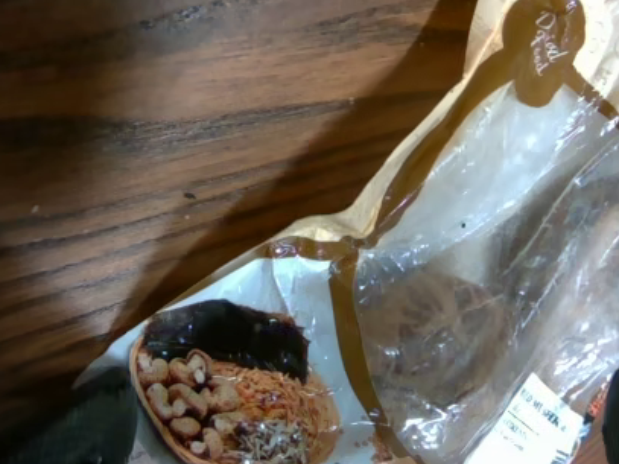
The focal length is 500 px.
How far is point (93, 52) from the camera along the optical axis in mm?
76

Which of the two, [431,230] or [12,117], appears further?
[431,230]

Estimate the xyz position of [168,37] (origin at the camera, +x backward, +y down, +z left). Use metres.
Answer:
(-0.079, -0.031, 0.022)

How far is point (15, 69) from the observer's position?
0.073 meters

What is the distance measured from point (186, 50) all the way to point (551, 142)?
0.246 feet

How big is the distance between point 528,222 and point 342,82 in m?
0.053

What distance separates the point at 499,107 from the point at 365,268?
41 mm

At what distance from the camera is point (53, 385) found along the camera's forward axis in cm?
9.5

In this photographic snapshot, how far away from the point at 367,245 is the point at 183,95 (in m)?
0.043

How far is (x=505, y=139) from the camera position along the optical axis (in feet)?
0.315

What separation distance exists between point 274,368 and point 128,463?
0.130ft

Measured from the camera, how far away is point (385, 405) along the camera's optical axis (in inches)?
4.17

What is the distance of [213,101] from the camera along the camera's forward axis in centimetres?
8.6

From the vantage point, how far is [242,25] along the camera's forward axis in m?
0.083

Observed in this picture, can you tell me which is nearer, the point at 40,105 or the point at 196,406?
the point at 40,105

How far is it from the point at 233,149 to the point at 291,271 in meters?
0.025

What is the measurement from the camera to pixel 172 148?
86 mm

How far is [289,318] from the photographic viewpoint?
9.5cm

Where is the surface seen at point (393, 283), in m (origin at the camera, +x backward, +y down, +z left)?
(-0.101, 0.011, -0.017)

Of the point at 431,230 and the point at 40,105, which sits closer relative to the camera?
the point at 40,105

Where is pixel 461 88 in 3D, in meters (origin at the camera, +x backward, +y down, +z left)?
(-0.089, -0.027, -0.028)
